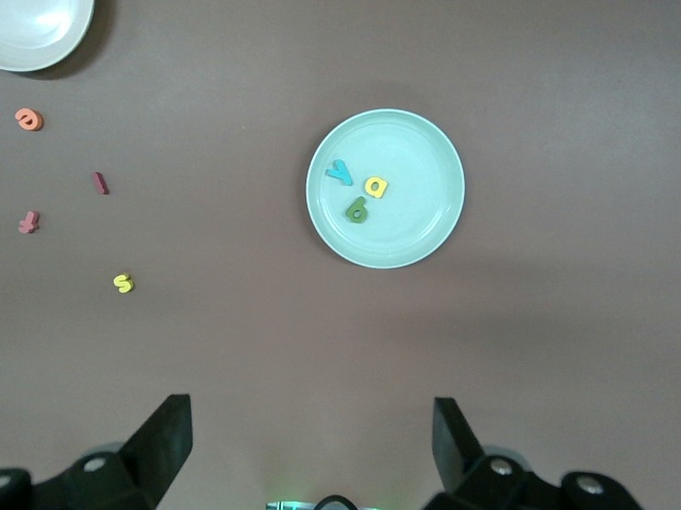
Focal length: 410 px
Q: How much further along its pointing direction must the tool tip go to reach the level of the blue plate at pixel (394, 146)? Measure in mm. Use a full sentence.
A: The forward offset of the blue plate at pixel (394, 146) from the gripper's fingertips along the gripper's axis is 376mm.
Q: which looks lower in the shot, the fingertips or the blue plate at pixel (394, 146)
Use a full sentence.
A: The fingertips are lower in the shot.
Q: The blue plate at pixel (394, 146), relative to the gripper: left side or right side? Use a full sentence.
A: The blue plate at pixel (394, 146) is positioned to the gripper's right.
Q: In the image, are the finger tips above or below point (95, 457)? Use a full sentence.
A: In the image, the finger tips are above point (95, 457).
